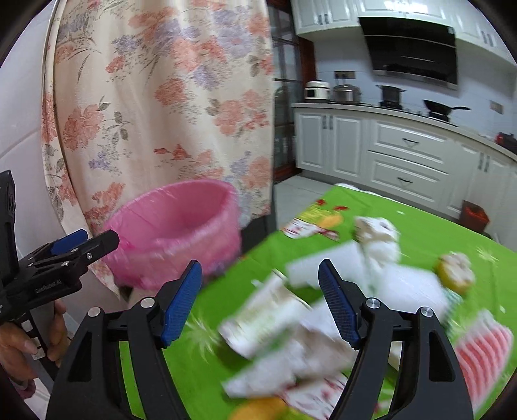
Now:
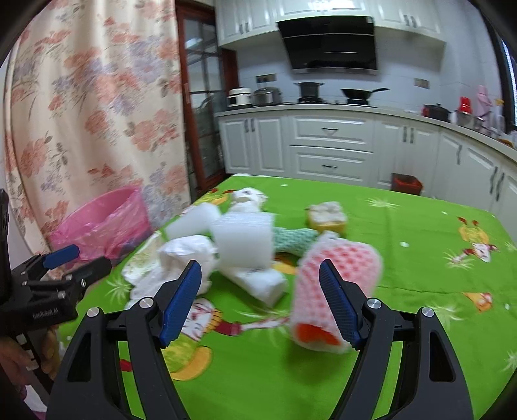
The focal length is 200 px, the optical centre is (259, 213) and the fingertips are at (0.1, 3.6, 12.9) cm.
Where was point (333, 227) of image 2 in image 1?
[463, 287]
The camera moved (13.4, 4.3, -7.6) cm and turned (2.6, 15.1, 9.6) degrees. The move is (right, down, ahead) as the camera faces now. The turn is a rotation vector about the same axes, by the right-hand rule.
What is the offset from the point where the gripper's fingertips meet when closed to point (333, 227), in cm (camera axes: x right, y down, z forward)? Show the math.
In image 1: (463, 287)
Lens distortion: too large to triangulate
Estimated depth: about 28.5 cm
Right of the camera: about 11.2 cm
Down from the camera: about 2.2 cm
Offset = (right, down, depth) - fingertips = (11.2, 2.2, 28.5) - (0.1, 3.6, 12.9) = (11.1, -1.4, 15.6) cm
If I closed now, would that point be between the fingertips? no
